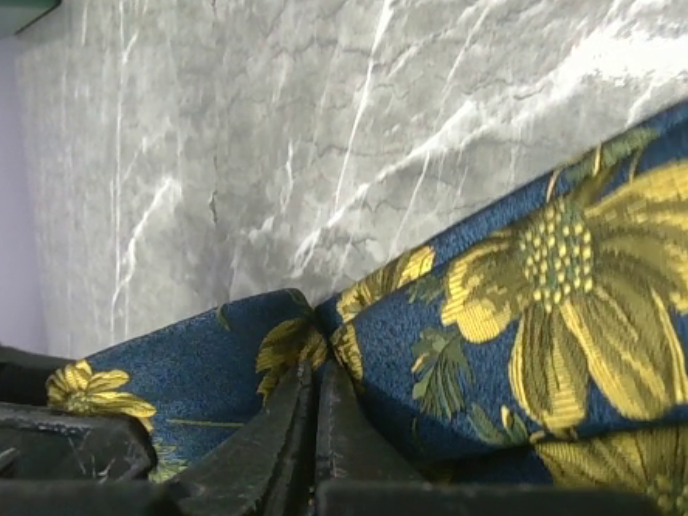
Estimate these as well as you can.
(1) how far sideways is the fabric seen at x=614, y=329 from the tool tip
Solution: Right by 4.1 centimetres
